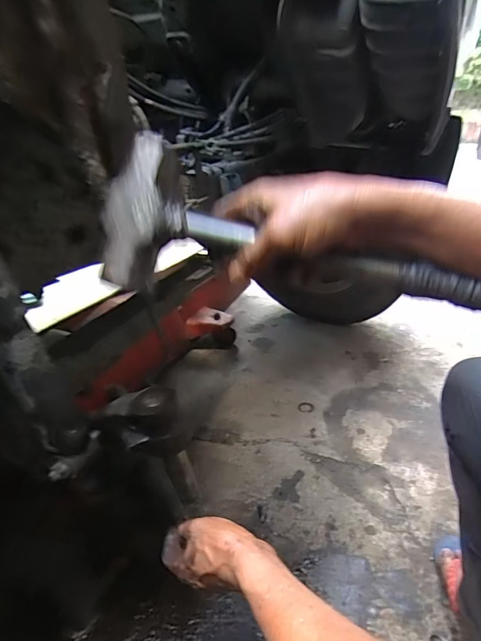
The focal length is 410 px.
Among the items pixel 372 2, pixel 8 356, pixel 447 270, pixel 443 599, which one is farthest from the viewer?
pixel 443 599

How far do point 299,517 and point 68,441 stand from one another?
57.5 centimetres

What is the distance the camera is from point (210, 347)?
4.911 feet

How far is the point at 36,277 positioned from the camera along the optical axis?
0.588 meters

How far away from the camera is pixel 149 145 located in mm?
369

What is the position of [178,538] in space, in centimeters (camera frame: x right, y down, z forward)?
(-7.0, 25.2, 47.0)

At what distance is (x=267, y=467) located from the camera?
0.981 metres

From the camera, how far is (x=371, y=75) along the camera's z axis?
63.9 centimetres

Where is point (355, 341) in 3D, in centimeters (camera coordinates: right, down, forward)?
(42.0, 7.8, 145.3)

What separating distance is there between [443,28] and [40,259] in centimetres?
60.9

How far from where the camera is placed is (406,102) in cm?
67.1

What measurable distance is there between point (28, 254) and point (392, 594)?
0.807 metres

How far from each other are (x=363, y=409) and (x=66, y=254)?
875 mm

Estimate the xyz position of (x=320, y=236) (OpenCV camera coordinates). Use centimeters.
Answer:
(6.3, -6.4, 31.8)

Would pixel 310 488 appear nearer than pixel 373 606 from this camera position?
No

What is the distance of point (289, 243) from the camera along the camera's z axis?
323 mm

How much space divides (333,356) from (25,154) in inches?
43.76

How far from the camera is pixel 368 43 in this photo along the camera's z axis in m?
0.596

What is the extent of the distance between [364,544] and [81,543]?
0.526 metres

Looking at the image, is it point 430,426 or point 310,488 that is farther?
point 430,426

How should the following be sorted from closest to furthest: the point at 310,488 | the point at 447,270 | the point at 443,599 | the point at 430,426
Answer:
the point at 447,270
the point at 443,599
the point at 310,488
the point at 430,426

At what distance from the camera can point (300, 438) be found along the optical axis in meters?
1.055

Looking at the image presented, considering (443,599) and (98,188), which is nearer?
(98,188)
